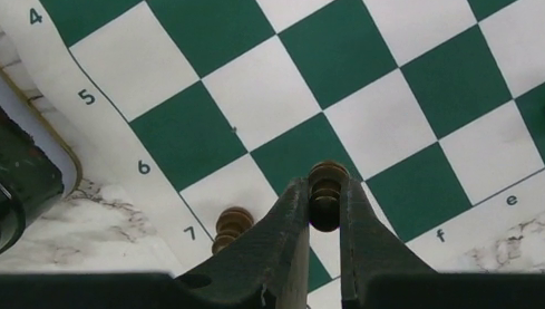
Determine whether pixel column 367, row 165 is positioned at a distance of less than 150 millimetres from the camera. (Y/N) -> N.
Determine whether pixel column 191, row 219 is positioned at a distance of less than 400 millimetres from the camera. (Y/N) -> Y.
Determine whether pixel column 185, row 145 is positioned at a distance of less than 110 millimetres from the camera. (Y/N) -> N.
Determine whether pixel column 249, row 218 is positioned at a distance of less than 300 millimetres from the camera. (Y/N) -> Y.
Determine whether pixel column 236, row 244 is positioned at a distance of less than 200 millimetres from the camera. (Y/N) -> Y.
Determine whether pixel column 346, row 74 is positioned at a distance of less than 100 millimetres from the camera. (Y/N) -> N.
